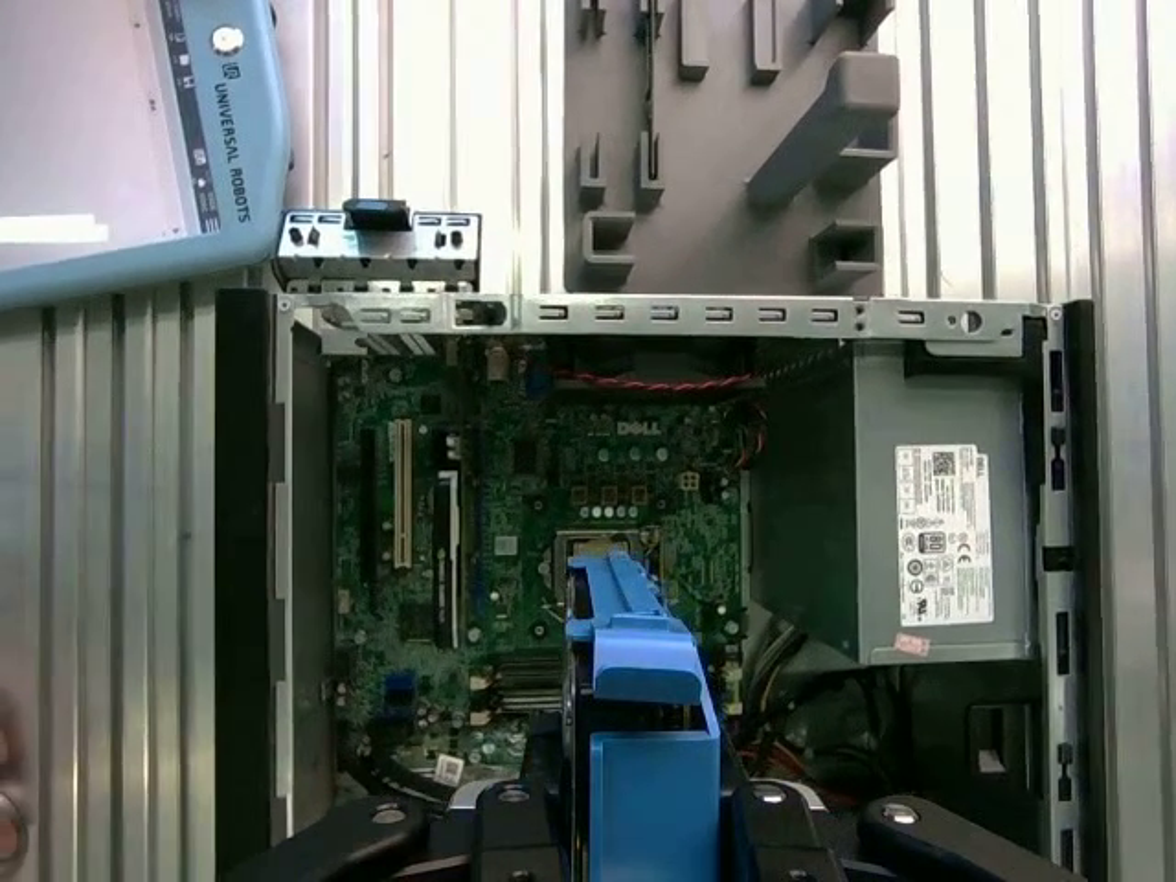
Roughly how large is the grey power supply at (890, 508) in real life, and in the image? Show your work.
True size ≈ 13.5 cm
Opposite edges: (886, 344), (894, 660)
Apparent size = √((894 − 886)² + (660 − 344)²) = 316 px
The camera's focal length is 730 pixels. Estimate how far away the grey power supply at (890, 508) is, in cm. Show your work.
Distance from the camera = focal length × true size / apparent size = 730 × 13.5 / 316 = 31.2 cm
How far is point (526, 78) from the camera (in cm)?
46.1
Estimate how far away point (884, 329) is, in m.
0.297
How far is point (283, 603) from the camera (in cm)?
27.7
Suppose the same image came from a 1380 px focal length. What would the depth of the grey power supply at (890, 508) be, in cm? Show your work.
Distance from the camera = focal length × true size / apparent size = 1380 × 13.5 / 316 = 59.0 cm
